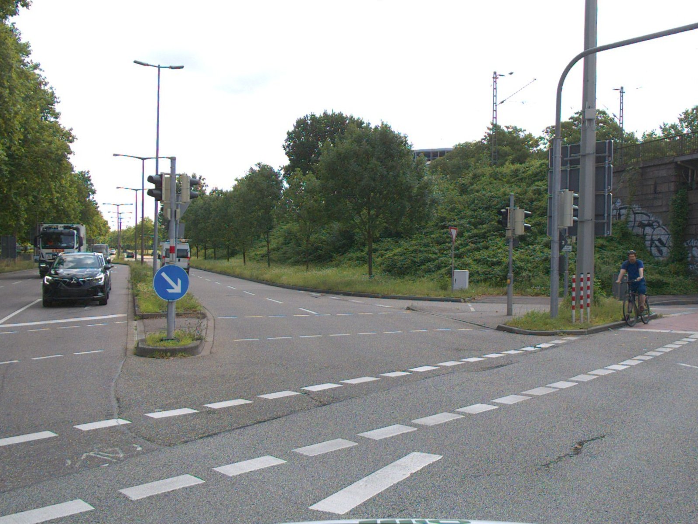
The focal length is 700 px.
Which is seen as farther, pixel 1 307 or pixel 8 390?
pixel 1 307

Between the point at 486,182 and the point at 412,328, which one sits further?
the point at 486,182

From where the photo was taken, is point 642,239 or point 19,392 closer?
point 19,392

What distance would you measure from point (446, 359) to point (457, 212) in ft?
113

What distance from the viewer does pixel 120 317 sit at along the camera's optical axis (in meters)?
18.3

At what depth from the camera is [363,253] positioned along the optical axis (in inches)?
1933

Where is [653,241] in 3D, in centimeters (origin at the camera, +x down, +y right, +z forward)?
(-103, 1597, 3636)

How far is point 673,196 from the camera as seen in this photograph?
3493 cm

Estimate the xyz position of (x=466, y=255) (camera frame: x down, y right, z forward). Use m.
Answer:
(-0.34, 6.28, 37.35)

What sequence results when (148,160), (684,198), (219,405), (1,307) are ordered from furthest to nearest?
(148,160)
(684,198)
(1,307)
(219,405)

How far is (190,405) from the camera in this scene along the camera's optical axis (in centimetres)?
761

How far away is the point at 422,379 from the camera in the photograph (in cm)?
923

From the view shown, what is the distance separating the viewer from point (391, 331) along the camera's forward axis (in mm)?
15533

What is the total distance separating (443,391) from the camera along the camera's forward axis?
8.32 metres

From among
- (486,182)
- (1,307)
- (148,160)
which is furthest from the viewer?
(148,160)

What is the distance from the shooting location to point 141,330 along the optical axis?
50.3ft

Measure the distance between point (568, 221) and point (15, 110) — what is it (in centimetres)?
2531

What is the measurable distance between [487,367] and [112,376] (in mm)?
5220

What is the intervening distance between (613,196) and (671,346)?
28060 mm

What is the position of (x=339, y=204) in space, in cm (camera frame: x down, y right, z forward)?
(-292, -50, 3769)

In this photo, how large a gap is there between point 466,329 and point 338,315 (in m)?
4.87

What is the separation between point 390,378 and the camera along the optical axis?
9.29m

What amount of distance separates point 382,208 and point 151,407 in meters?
30.4
